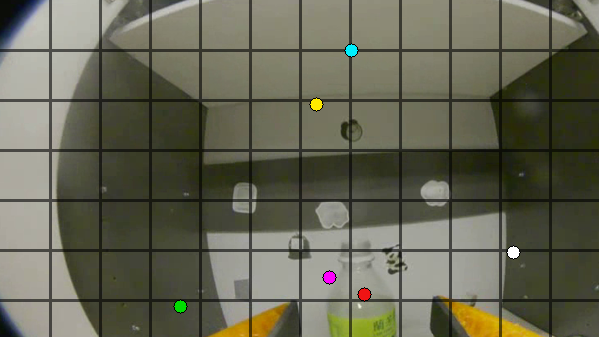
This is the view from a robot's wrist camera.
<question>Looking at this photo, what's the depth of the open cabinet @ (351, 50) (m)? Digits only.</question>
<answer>0.257</answer>
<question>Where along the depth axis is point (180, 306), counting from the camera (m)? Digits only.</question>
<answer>0.261</answer>
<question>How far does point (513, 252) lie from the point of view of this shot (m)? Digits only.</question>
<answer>0.280</answer>
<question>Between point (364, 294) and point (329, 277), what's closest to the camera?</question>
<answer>point (364, 294)</answer>
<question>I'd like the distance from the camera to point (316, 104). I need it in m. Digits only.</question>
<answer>0.386</answer>
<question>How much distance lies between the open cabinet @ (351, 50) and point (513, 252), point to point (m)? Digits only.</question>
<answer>0.400</answer>
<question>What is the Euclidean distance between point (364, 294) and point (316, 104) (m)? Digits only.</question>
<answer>0.305</answer>
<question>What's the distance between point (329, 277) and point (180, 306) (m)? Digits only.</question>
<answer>0.217</answer>
